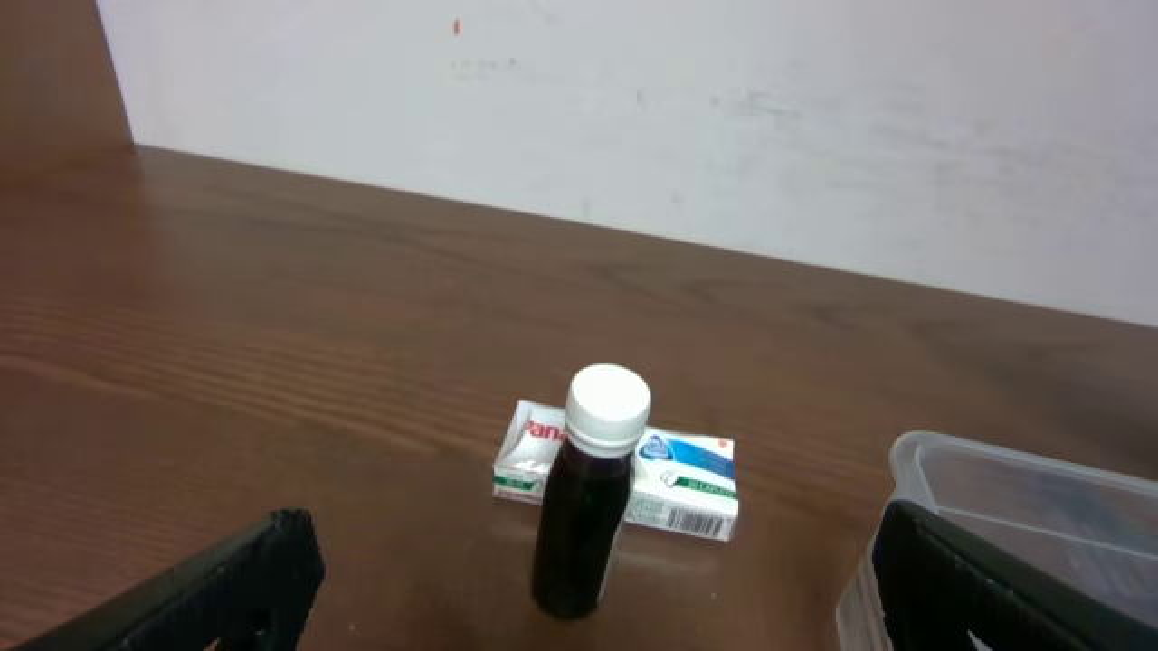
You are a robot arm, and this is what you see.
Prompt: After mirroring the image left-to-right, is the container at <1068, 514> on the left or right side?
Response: left

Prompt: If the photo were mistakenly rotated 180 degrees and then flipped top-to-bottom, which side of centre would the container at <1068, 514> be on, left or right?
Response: left

